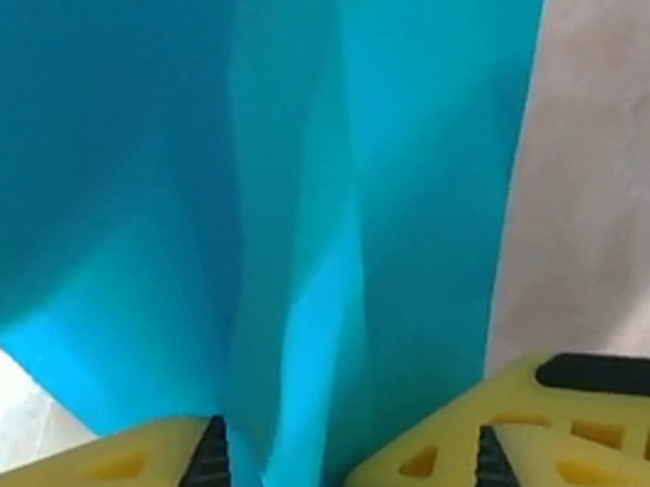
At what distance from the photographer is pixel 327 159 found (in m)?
0.14

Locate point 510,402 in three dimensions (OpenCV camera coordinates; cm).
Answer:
(2.8, 2.4, 14.8)

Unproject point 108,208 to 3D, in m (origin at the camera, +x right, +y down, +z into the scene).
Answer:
(-0.026, -0.004, 0.116)

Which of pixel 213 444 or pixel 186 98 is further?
pixel 186 98

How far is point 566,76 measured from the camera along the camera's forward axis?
0.17m

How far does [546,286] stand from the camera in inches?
7.26

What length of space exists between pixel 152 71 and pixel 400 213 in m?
0.05

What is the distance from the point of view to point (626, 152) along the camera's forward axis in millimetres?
190

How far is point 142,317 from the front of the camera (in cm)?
12.3

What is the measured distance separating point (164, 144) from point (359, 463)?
6.6 centimetres

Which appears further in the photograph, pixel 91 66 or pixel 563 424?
pixel 563 424

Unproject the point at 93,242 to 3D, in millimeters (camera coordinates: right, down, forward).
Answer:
(-28, 0, 116)

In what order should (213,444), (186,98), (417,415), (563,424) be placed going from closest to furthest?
(213,444), (186,98), (563,424), (417,415)

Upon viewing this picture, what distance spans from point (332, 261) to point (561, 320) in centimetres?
6.8

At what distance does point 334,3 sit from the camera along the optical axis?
130 mm

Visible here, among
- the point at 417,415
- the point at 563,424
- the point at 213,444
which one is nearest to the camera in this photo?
the point at 213,444

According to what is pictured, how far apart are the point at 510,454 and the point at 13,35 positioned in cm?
6.7

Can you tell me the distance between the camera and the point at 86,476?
81mm

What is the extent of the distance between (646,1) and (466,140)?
56 mm

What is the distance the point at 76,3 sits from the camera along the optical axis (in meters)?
0.11

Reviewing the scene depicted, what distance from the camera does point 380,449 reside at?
16.1 centimetres

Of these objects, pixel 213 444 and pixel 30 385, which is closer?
pixel 213 444

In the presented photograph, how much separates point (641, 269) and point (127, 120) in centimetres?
13.1
